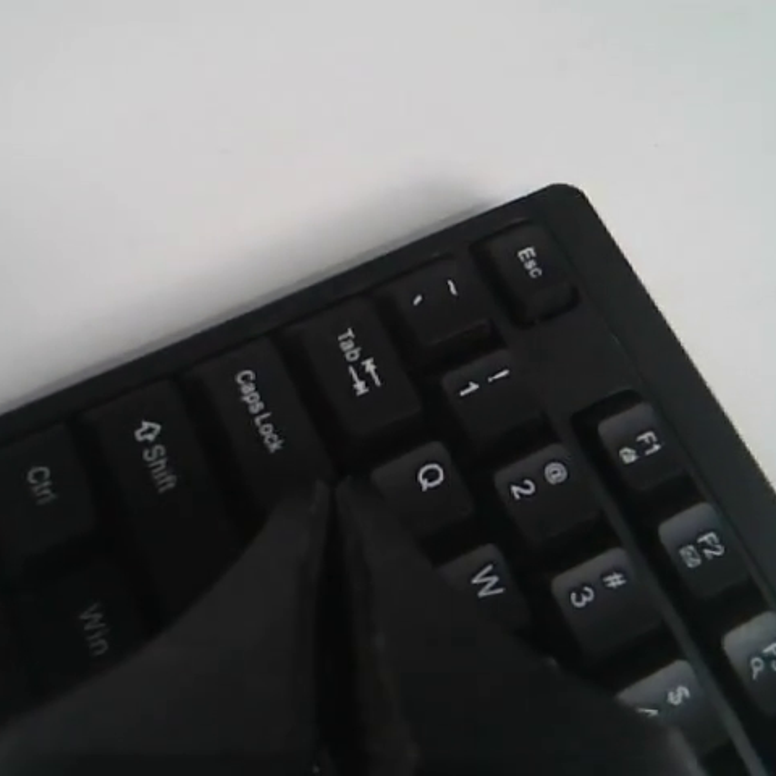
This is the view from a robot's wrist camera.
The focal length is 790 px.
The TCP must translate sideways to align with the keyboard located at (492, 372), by 29 mm to the right.
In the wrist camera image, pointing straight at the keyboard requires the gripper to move up.
